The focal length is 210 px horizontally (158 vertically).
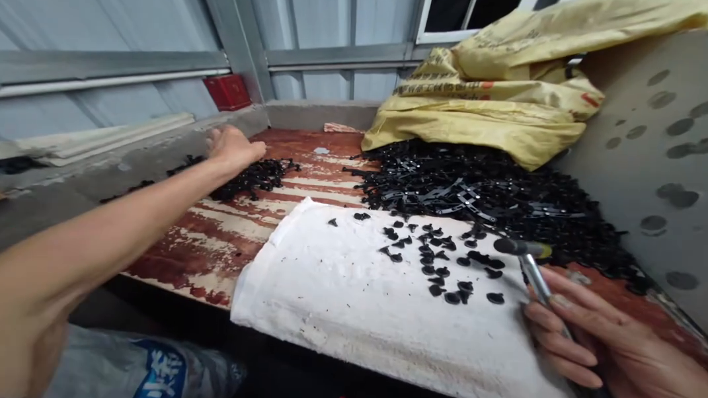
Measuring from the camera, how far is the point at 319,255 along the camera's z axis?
11.46 inches

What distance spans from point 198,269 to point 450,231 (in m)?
0.393

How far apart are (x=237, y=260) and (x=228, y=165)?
0.632 ft

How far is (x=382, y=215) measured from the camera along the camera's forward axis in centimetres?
36.8

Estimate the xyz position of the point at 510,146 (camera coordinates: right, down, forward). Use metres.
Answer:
(0.295, -0.133, 0.442)

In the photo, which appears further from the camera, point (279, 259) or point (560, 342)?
point (279, 259)

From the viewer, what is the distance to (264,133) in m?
0.823

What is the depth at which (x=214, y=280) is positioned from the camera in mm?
265

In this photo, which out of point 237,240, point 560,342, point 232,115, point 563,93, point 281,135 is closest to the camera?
point 560,342

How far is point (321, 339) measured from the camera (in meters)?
0.211

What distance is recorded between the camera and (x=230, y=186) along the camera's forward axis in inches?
16.73

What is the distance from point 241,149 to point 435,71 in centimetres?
54.1

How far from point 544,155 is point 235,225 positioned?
25.41 inches

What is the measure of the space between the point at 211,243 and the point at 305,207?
0.591 feet

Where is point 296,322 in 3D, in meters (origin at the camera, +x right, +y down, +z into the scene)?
(-0.066, 0.186, 0.220)

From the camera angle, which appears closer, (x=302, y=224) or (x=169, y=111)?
(x=302, y=224)

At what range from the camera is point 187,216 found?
37.7 centimetres

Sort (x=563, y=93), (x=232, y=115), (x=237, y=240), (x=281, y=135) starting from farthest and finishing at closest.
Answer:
1. (x=281, y=135)
2. (x=232, y=115)
3. (x=563, y=93)
4. (x=237, y=240)

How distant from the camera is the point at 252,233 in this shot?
0.346 meters

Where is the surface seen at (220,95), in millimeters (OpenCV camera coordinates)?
(-473, -481, 690)

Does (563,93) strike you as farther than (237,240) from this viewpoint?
Yes

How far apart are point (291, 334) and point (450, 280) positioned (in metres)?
0.205

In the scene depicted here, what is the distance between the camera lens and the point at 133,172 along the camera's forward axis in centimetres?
42.0
